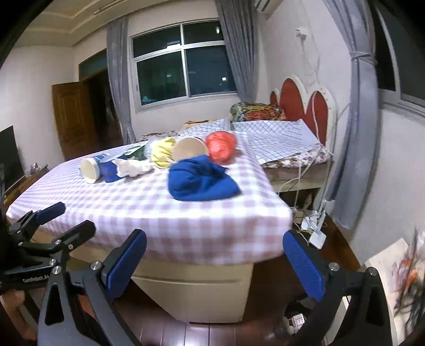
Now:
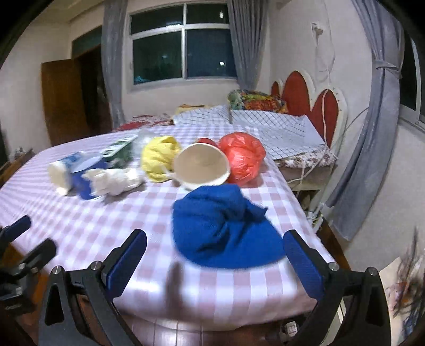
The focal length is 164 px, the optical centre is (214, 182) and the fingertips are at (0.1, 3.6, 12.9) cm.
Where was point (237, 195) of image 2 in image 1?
[204, 159]
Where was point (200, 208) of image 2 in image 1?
[181, 165]
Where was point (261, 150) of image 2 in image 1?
[234, 141]
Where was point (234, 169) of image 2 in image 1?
[212, 152]
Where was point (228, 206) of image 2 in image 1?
[199, 165]
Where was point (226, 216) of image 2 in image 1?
[199, 172]
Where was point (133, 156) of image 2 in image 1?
[146, 155]
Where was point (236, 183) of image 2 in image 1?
[211, 159]
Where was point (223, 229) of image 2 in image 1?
[197, 178]
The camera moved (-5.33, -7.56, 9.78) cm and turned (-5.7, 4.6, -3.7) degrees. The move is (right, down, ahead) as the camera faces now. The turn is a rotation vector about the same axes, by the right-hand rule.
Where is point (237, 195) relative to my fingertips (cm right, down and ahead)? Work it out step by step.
Same point in image 1: (204, 159)
Lens distortion: small
Without the rotation = (204, 159) rotated by (5.7, -4.6, 3.7) degrees = (192, 141)
Shift in y = 141 - 195 = -54 px
Pixels from centre = 141 - 182 = -41 px
Depth = (focal length × move down - pixels from centre × move ahead) / shift = (164 × (-7.56) - (-41) × 9.78) / (-54) = (-1239.84 - (-400.98)) / (-54) = -838.86 / (-54) = 15.5 cm
Right of the camera = (x - centre x) × depth / focal length = (237 - 214) × 15.5 / 164 = 2.2 cm
Down from the camera = (y - centre y) × depth / focal length = (195 - 182) × 15.5 / 164 = 1.2 cm
Offset = (right, down, depth) - fingertips = (2.2, 1.2, 15.5) - (0.1, 3.6, 12.9) = (2.1, -2.4, 2.6) cm
Between the fingers? no
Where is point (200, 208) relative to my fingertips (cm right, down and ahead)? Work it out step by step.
Same point in image 1: (181, 165)
Lens distortion: small
Without the rotation = (181, 165) rotated by (5.7, -4.6, 3.7) degrees = (168, 145)
Shift in y = 145 - 208 = -63 px
Pixels from centre = 145 - 182 = -37 px
Depth = (focal length × move down - pixels from centre × move ahead) / shift = (164 × (-7.56) - (-37) × 9.78) / (-63) = (-1239.84 - (-361.86)) / (-63) = -877.98 / (-63) = 13.9 cm
Right of the camera = (x - centre x) × depth / focal length = (200 - 214) × 13.9 / 164 = -1.2 cm
Down from the camera = (y - centre y) × depth / focal length = (208 - 182) × 13.9 / 164 = 2.2 cm
Offset = (right, down, depth) - fingertips = (-1.2, 2.2, 13.9) - (0.1, 3.6, 12.9) = (-1.3, -1.4, 1.0) cm
Between the fingers? maybe
